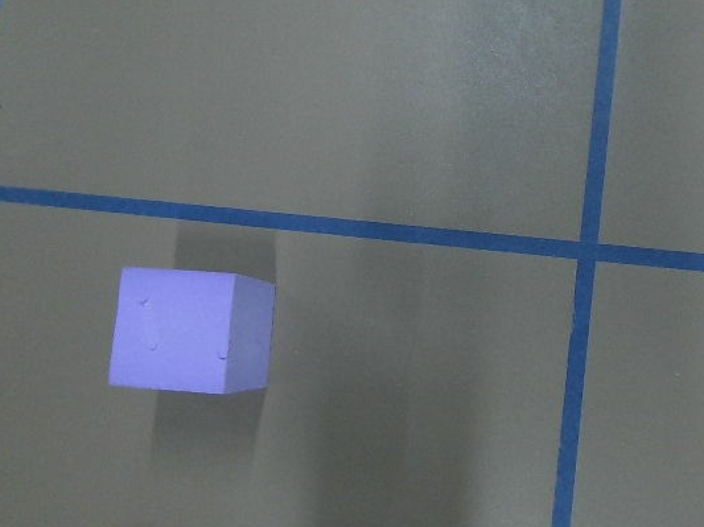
**In this image, is the purple block narrower than 3.4cm?**
Nope.

